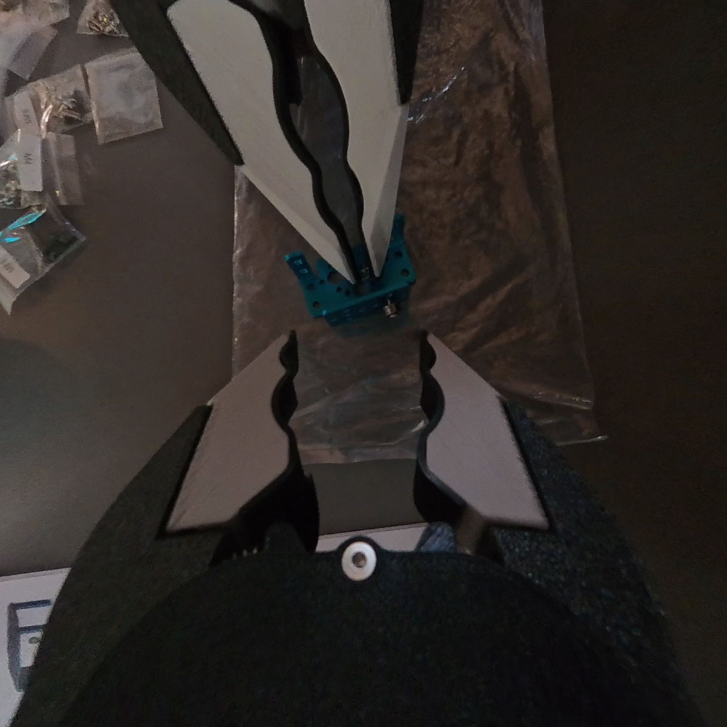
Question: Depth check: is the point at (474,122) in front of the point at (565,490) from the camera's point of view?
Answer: no

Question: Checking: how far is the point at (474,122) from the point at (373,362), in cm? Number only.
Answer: 14.3

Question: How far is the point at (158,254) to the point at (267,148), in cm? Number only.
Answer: 10.3

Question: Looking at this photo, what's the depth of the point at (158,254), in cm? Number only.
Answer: 17.1

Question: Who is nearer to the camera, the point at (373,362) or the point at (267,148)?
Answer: point at (267,148)

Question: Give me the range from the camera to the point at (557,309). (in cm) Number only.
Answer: 15.3

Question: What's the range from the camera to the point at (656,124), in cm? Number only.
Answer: 16.0

